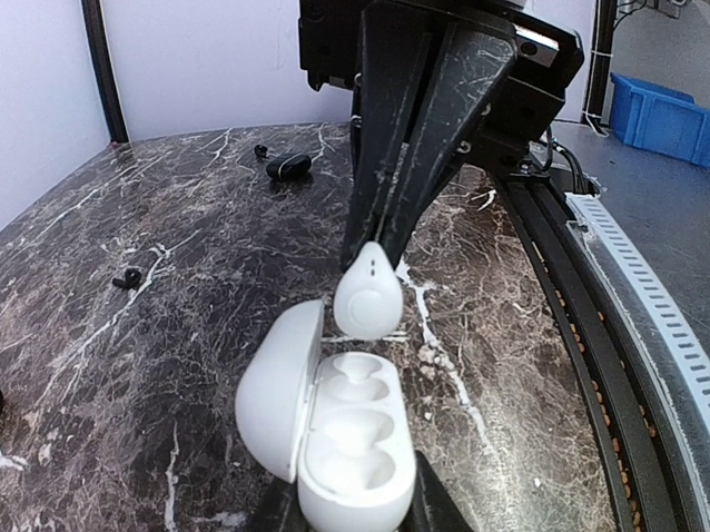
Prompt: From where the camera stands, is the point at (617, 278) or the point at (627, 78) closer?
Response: The point at (617, 278).

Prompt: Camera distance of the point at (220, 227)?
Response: About 36.4 cm.

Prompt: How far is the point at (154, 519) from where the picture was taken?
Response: About 14.6 cm.

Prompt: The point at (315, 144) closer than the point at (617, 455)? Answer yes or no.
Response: No.

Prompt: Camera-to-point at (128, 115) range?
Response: About 71.4 cm.

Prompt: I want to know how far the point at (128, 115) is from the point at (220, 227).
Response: About 59.9 cm.

